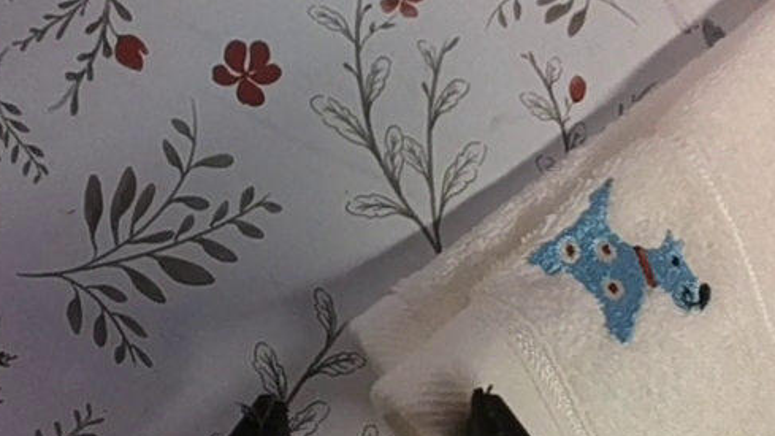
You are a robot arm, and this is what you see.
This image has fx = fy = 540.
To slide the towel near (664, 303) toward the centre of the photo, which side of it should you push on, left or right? right
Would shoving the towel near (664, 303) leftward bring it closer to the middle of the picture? yes
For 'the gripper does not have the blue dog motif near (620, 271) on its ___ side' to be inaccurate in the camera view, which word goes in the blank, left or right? right
